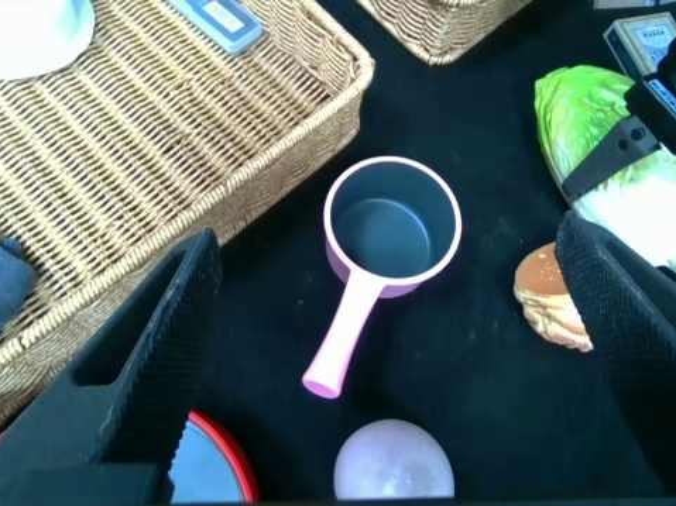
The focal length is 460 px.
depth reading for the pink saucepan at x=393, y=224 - 13 inches
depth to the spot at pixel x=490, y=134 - 15 inches
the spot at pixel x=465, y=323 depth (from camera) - 12 inches
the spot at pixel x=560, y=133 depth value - 13 inches
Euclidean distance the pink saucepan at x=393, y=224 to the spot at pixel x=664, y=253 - 7 inches
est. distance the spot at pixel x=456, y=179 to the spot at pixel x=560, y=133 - 3 inches
